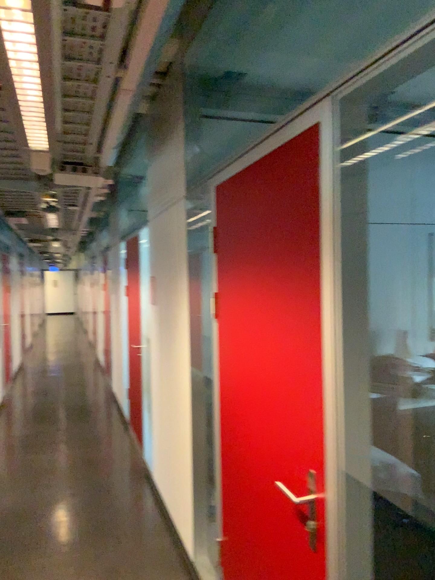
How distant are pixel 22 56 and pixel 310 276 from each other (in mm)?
979

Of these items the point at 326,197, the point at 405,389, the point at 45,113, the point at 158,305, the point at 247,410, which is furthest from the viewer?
the point at 405,389

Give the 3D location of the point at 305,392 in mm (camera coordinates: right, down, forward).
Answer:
(251, 305, 1358)

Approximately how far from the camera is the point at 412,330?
4504 millimetres

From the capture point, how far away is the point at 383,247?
14.7 ft

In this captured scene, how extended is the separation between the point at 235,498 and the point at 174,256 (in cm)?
141

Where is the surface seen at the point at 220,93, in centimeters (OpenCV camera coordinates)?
(2, -110, 279)

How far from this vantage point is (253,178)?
170cm

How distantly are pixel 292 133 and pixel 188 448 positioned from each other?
1947 millimetres

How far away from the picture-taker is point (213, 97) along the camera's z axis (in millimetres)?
2820

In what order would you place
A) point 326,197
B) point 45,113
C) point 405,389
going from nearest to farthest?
point 326,197 → point 45,113 → point 405,389

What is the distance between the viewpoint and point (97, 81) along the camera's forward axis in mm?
1585

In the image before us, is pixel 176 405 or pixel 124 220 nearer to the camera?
pixel 176 405

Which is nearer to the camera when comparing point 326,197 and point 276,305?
point 326,197

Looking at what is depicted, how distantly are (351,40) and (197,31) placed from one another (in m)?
0.98

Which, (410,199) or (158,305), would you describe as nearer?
(158,305)

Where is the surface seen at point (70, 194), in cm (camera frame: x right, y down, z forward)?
(-104, -63, 343)

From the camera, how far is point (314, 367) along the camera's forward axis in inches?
52.0

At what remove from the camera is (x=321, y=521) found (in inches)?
51.9

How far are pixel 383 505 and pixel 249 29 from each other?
2.96 m

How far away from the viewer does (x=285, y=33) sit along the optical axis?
2.84 meters

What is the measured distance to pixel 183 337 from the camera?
2824 millimetres

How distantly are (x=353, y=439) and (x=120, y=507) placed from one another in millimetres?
2718
